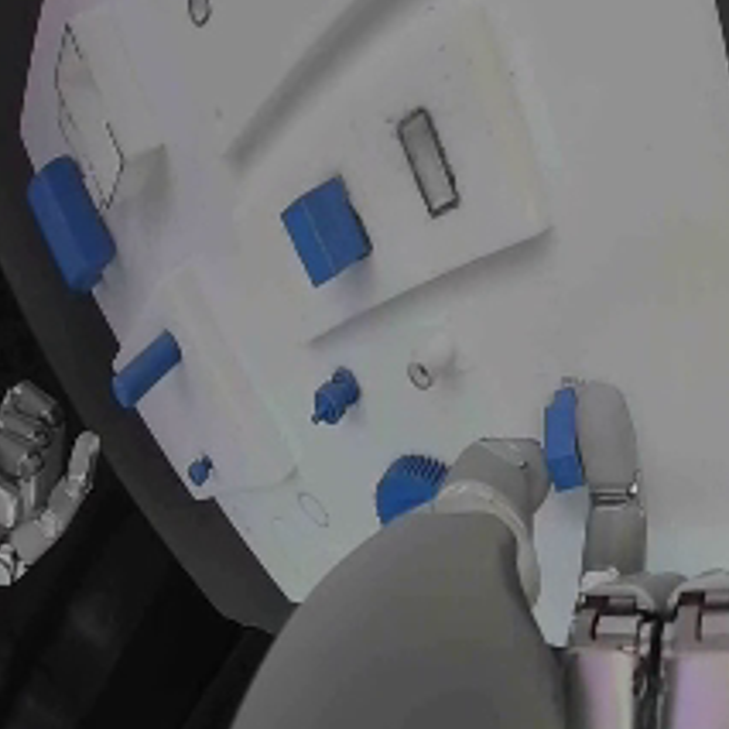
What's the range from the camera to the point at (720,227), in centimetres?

Maybe 8.6 centimetres.

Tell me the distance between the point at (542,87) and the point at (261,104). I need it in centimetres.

About 9.0 centimetres, straight-line.

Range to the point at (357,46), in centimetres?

It's roughly 13.2 centimetres from the lens.

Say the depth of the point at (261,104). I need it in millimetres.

152 millimetres.

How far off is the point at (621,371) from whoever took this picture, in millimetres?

The point at (621,371) sits about 118 millimetres away.

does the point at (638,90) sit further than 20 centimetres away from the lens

no

